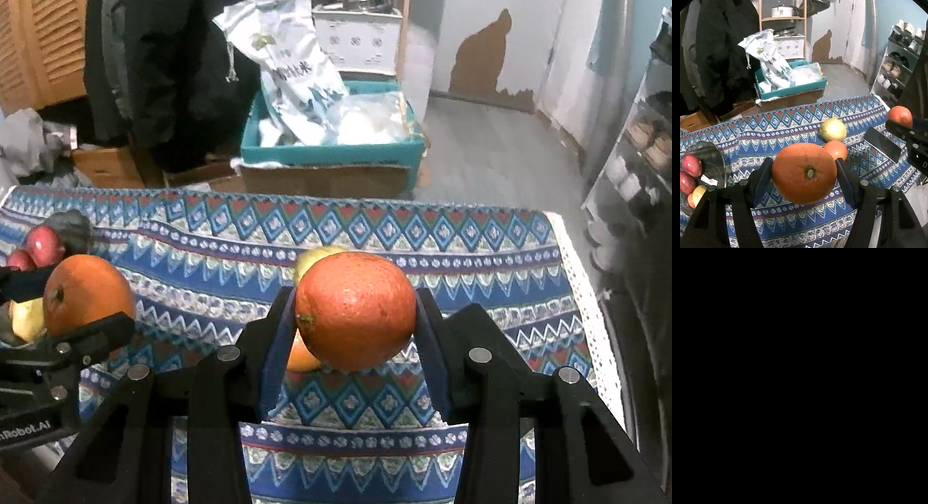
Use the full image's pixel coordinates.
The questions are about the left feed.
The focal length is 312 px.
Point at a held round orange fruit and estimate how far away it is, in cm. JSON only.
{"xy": [357, 310], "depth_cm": 9.5}
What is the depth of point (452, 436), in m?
0.226
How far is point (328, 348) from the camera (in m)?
0.096
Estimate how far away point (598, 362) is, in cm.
24.2
